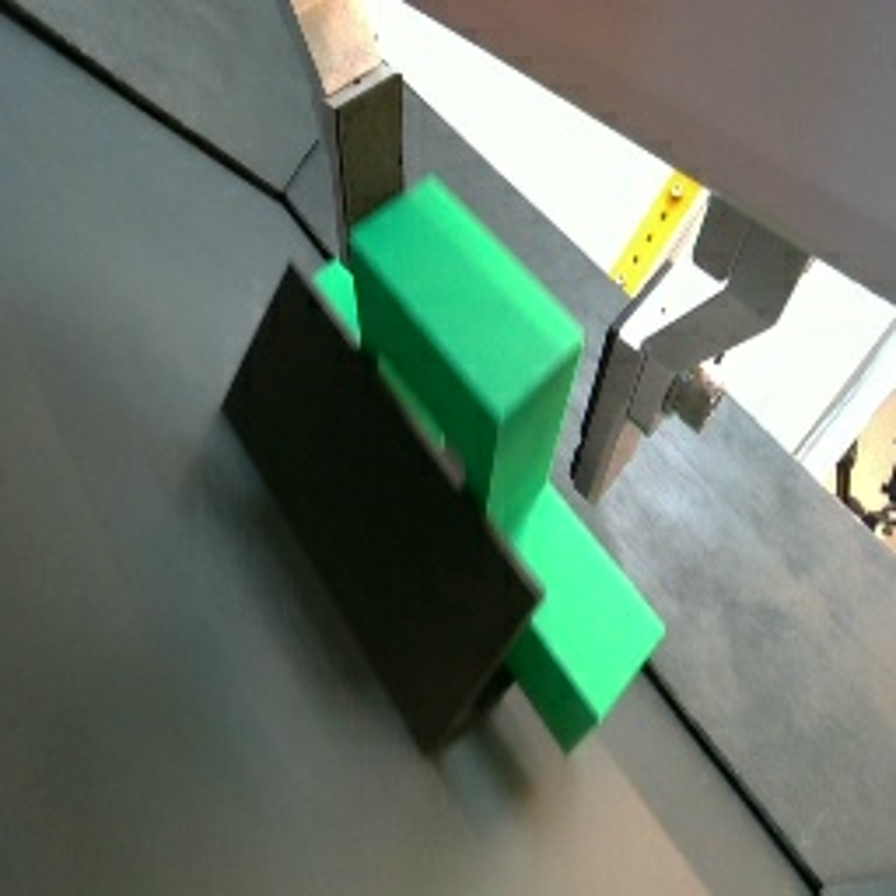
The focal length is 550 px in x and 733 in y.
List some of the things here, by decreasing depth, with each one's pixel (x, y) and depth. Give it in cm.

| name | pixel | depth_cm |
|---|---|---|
| yellow perforated bracket | [680, 194] | 51.3 |
| green rectangular block | [334, 285] | 21.7 |
| green rectangular block | [593, 631] | 16.3 |
| black rectangular panel | [414, 568] | 15.7 |
| green rectangular block | [442, 302] | 14.0 |

